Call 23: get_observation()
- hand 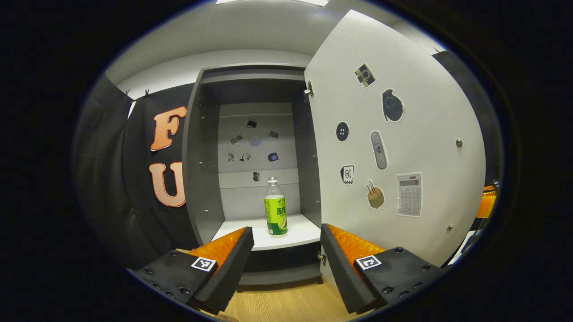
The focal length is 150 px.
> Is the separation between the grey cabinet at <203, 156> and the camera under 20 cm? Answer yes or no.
No.
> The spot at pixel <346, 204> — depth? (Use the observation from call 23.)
24 cm.
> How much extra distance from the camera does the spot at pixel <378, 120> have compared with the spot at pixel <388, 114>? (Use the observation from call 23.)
2 cm.
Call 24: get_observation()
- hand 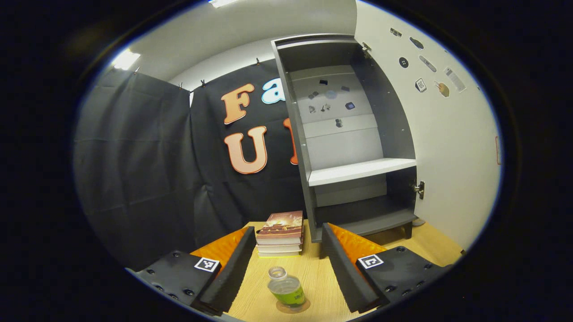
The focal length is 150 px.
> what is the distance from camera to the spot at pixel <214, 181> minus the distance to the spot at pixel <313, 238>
55 cm.
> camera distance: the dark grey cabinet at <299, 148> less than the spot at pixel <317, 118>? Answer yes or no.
Yes.
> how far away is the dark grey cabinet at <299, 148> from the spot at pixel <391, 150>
42 cm.
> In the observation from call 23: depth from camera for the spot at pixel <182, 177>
28 cm.
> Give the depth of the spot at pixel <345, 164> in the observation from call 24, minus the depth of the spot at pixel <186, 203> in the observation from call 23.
34 cm.
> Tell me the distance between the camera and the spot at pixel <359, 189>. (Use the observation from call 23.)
21 cm.
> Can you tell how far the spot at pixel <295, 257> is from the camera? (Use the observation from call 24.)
45 cm.
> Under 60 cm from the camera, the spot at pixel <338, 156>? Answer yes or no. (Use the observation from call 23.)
Yes.
